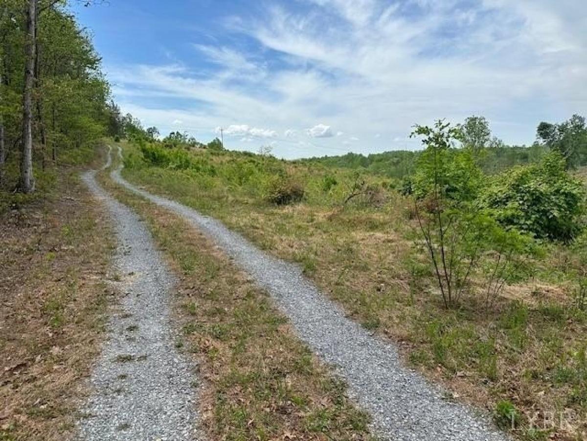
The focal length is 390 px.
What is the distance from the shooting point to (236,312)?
5477 millimetres

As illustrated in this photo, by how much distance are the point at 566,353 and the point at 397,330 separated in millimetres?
1794

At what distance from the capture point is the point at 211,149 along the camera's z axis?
4541 centimetres

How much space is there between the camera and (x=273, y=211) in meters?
13.7

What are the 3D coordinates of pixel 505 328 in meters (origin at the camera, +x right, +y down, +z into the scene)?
(2.66, 1.35, 4.90)

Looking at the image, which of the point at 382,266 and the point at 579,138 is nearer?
the point at 382,266

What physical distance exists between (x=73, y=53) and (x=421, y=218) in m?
17.8

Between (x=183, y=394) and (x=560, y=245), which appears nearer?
(x=183, y=394)

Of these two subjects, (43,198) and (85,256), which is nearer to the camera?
(85,256)

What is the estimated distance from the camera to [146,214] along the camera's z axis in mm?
12227

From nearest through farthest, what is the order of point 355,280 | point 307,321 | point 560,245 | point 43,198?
point 307,321
point 355,280
point 560,245
point 43,198

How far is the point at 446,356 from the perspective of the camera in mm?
4277

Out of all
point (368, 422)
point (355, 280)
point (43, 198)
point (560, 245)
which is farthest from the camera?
point (43, 198)

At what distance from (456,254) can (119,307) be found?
5.25 meters

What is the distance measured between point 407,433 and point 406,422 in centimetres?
14

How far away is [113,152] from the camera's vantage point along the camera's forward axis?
4403cm

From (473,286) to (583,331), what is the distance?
1812 mm

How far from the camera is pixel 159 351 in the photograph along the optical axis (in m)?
4.41

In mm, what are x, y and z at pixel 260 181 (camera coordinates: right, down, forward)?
(-1483, -1796, 17844)

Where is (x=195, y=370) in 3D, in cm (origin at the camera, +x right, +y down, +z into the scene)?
(-101, 154, 404)

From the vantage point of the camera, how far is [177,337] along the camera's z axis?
4.73m

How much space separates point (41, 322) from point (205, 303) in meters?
2.09

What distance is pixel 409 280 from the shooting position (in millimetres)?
6871
